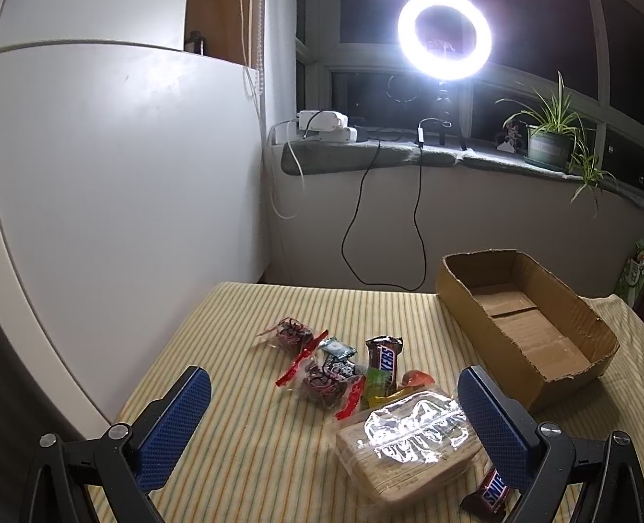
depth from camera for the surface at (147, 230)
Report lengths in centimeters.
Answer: Roughly 33.5 cm
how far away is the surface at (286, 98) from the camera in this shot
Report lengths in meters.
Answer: Roughly 0.789 m
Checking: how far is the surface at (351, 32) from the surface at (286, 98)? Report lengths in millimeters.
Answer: Roughly 698 mm
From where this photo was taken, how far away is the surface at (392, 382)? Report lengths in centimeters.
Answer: Roughly 27.0 cm
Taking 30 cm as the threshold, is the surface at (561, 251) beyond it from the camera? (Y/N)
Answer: Y
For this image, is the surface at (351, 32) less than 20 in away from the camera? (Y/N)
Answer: N
